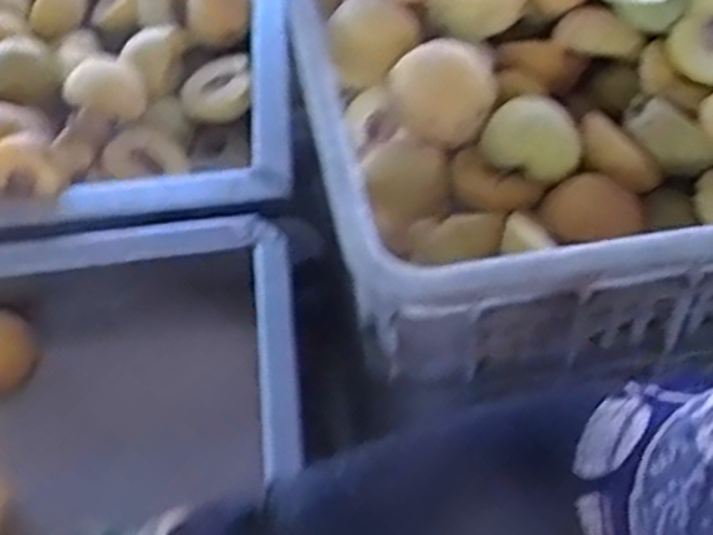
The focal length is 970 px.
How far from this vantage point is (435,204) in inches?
22.55

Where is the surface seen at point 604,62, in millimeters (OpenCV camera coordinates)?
(161, -133, 625)

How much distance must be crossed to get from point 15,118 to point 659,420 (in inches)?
21.52

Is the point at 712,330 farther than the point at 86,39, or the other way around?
the point at 86,39

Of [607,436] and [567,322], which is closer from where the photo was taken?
[607,436]

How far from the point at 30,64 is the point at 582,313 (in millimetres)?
488

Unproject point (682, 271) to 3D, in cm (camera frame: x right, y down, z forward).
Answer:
(17.6, 0.2, 53.0)

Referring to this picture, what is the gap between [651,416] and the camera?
0.346m

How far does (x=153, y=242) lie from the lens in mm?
655

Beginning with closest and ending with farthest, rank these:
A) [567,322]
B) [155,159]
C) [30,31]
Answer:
[567,322] → [155,159] → [30,31]

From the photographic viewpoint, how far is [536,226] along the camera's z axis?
556mm

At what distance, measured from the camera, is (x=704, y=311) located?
59.1cm

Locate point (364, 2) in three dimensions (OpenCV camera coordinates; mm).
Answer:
(5, -176, 631)

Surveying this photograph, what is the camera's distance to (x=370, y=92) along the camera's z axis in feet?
2.078

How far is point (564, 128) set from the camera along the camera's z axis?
57.9cm

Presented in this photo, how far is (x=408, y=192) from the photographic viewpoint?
577 millimetres

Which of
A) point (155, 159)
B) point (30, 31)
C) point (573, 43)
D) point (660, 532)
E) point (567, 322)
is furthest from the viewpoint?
point (30, 31)

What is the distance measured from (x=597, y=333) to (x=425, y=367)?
0.336 feet

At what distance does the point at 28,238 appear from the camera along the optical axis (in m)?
0.667

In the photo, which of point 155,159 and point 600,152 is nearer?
point 600,152

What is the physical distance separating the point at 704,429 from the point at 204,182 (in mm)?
430

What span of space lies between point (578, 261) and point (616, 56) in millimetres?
177

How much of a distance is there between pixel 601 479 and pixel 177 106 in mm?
517
